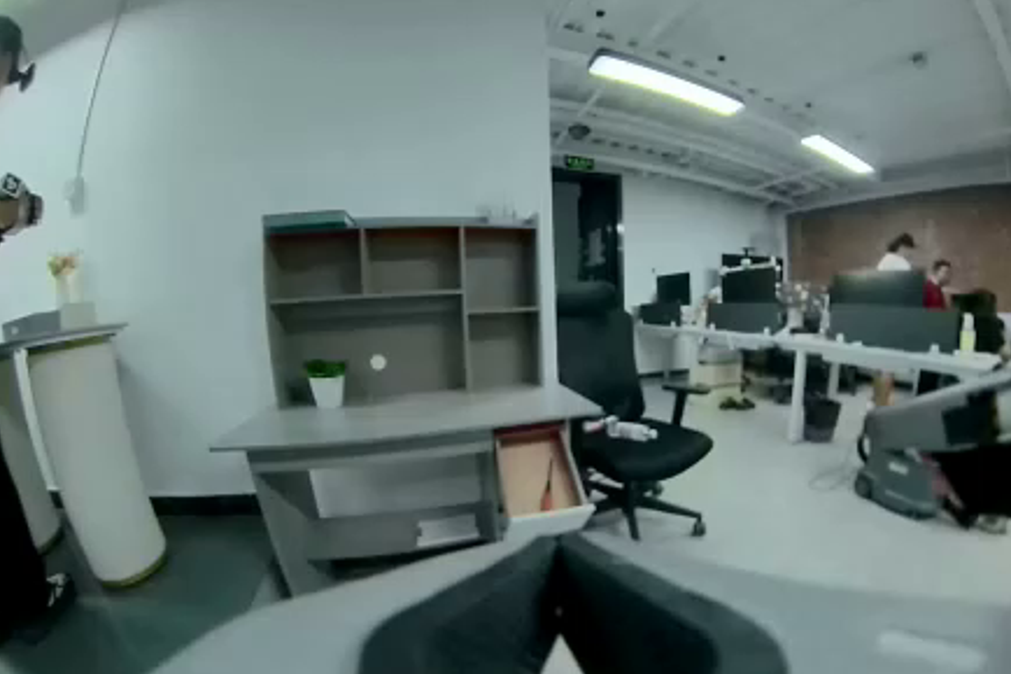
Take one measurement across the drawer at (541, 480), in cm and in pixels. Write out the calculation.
True span ≈ 22.1 cm
Edge pixels: (498, 485), (577, 477)
Span in the image = √((577 − 498)² + (485 − 477)²) = 79 px
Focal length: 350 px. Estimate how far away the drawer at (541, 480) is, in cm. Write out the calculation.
Distance = focal length × true span / span in the image = 350 × 22.1 / 79 = 97.9 cm
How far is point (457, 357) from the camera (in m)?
1.328
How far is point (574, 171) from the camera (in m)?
3.881
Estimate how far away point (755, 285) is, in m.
2.653
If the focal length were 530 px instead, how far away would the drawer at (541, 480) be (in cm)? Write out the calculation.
Distance = focal length × true span / span in the image = 530 × 22.1 / 79 = 148.3 cm
